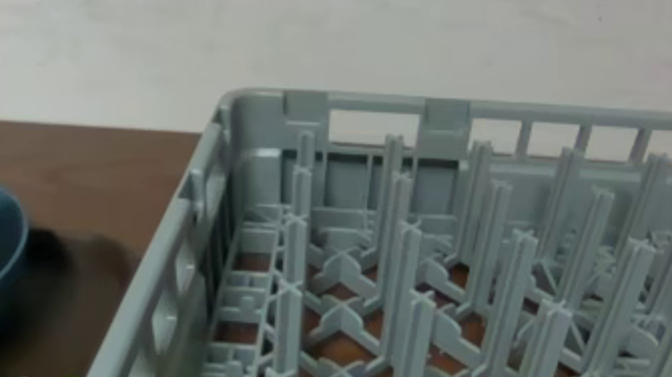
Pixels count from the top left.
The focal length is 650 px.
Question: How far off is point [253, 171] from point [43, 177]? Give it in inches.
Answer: 7.7

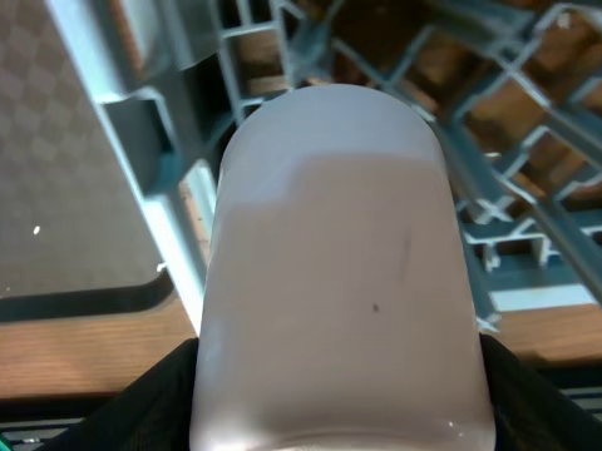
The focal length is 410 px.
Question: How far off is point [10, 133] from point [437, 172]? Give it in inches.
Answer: 9.3

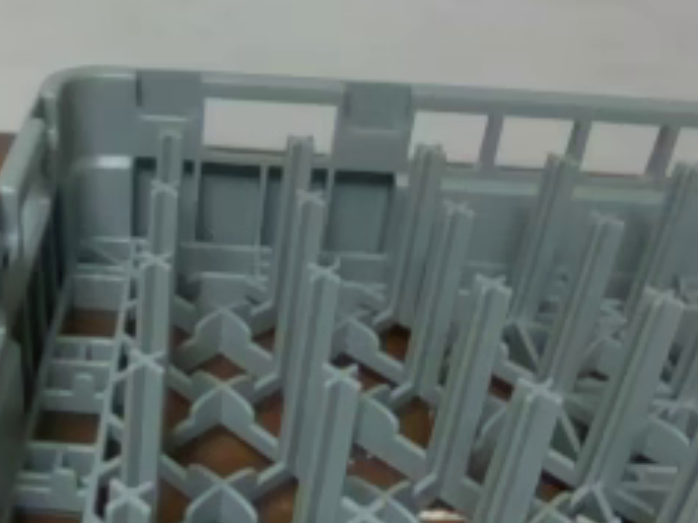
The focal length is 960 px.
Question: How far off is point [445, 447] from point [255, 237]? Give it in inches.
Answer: 5.6

